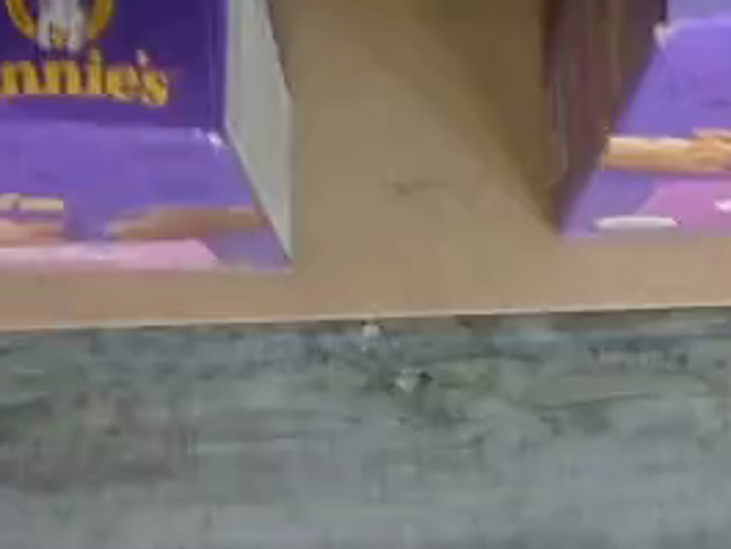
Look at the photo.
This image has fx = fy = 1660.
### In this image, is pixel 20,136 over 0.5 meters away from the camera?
nope

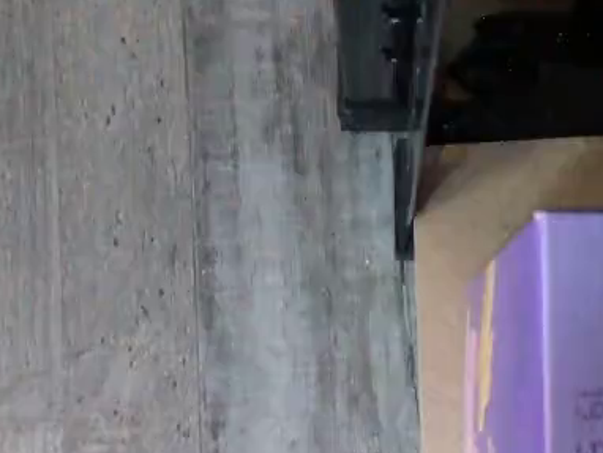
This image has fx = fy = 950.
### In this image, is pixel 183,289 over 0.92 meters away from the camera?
nope

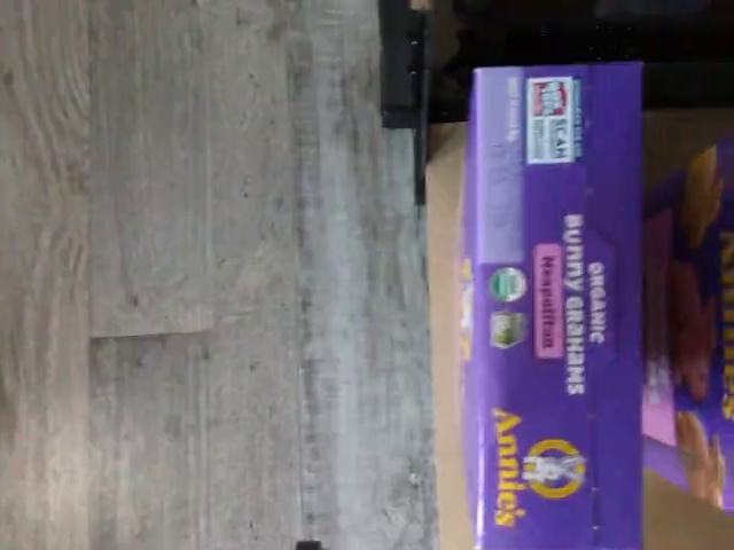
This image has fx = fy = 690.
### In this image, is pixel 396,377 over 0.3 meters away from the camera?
yep

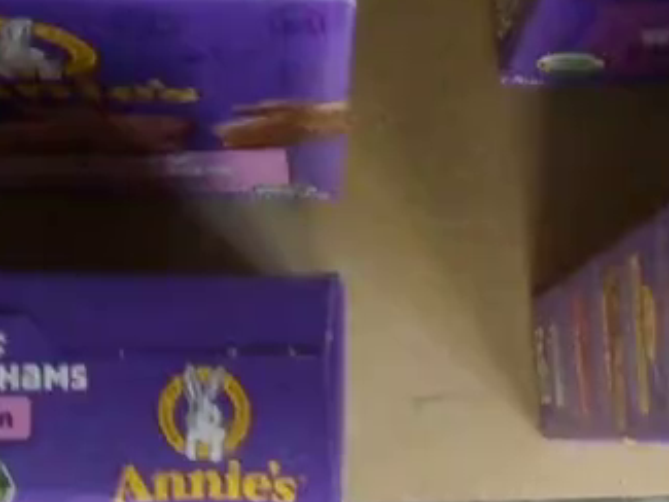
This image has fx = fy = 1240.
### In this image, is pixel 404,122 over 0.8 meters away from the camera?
nope

